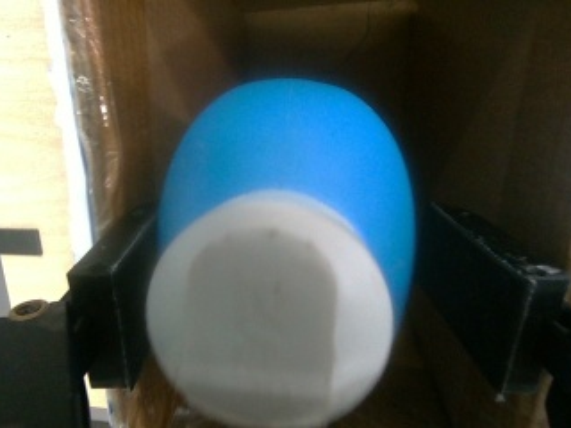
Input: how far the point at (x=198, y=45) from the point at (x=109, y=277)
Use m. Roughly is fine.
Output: 0.10
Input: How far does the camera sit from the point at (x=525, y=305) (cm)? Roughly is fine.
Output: 7
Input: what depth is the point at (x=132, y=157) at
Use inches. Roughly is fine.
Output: 3
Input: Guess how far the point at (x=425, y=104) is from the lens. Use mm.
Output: 181
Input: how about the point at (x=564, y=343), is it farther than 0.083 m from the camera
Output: No.
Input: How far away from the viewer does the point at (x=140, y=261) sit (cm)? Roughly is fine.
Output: 7
